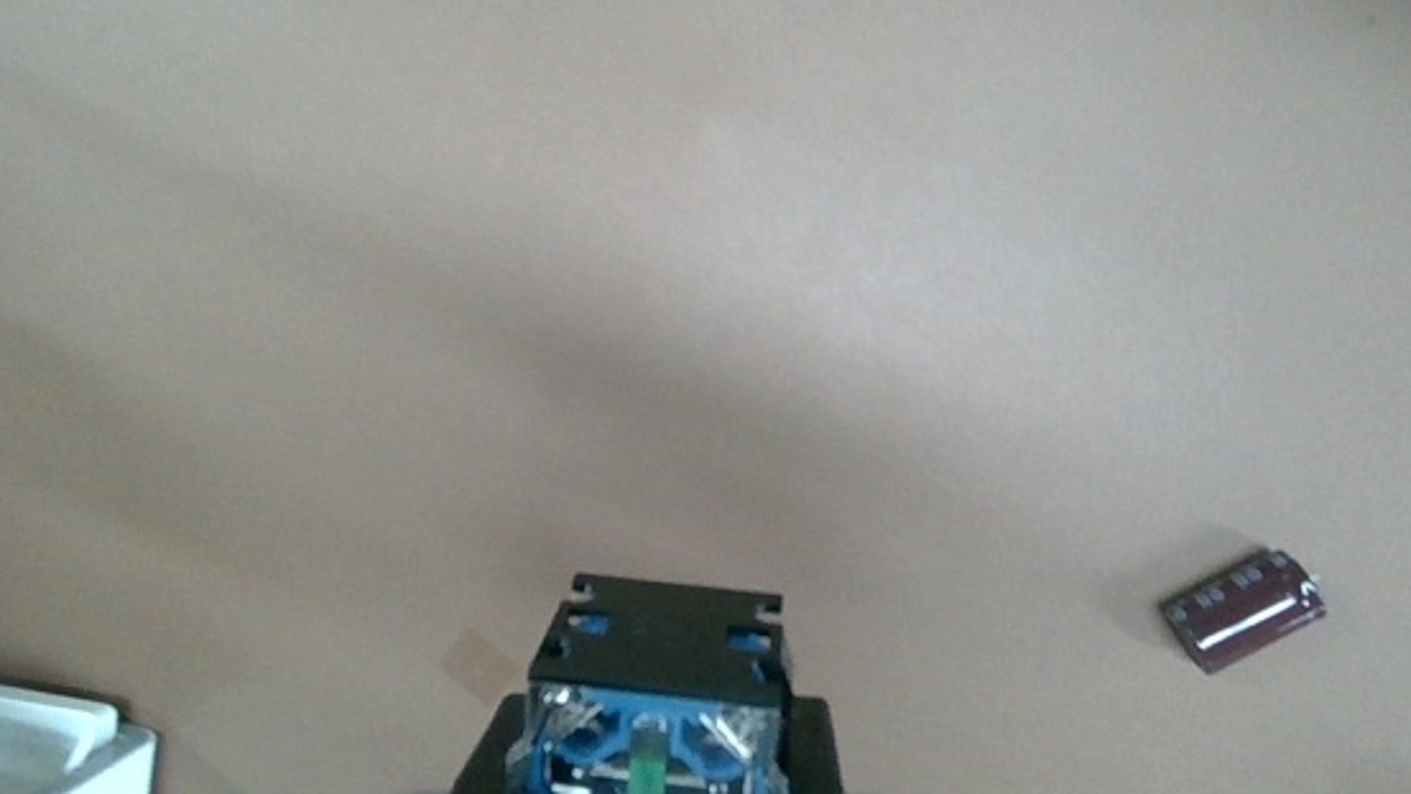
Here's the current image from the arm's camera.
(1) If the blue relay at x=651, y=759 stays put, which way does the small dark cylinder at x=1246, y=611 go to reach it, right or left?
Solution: Left
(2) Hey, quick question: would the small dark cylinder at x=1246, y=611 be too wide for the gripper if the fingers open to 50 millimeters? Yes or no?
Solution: No
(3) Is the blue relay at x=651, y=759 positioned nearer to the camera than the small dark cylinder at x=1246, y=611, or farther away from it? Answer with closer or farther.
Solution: Closer
